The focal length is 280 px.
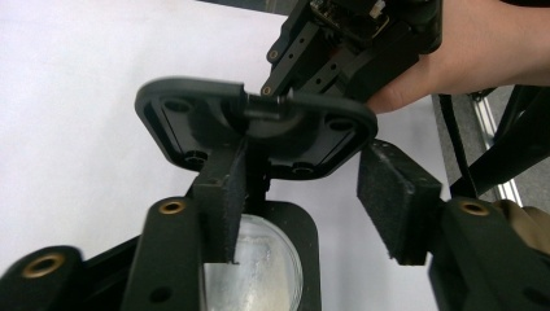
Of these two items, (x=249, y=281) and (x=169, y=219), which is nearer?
(x=169, y=219)

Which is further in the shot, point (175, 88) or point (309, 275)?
point (309, 275)

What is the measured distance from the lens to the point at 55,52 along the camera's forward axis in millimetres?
259

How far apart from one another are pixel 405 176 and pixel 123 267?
76 millimetres

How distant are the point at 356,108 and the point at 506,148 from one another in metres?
0.42

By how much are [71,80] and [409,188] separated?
28.8cm

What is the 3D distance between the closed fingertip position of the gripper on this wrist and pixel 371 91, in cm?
5.9

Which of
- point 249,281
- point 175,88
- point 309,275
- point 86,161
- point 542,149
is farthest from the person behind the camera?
point 542,149

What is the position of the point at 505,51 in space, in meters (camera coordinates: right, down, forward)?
(0.132, -0.060, 0.160)

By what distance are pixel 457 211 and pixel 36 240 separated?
0.808ft

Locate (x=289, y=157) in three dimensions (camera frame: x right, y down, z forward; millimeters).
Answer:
(5, 1, 101)

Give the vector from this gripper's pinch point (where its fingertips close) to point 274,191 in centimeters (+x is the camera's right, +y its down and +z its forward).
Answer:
(-1.0, 2.7, 12.2)

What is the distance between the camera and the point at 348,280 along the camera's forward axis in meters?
0.21

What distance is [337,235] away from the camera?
0.22m

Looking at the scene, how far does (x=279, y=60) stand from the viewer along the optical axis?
169 mm

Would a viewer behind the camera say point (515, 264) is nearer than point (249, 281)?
Yes

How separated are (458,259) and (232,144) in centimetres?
6.8

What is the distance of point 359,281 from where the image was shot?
0.694ft

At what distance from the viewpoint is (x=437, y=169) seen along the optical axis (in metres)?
0.27

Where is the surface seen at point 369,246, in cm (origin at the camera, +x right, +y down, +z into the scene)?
(7.5, 7.3, 22.4)

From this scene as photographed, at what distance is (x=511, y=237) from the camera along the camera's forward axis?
6.0 cm

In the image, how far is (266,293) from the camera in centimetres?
19.9

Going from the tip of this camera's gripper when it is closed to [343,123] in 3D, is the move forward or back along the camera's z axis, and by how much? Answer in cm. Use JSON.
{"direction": "back", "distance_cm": 3.1}

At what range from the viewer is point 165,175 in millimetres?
225

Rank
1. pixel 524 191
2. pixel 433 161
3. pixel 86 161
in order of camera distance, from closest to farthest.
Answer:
1. pixel 86 161
2. pixel 433 161
3. pixel 524 191

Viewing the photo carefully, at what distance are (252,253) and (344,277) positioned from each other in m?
0.07

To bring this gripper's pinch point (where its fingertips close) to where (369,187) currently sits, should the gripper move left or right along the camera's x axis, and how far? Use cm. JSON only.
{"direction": "right", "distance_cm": 2.3}
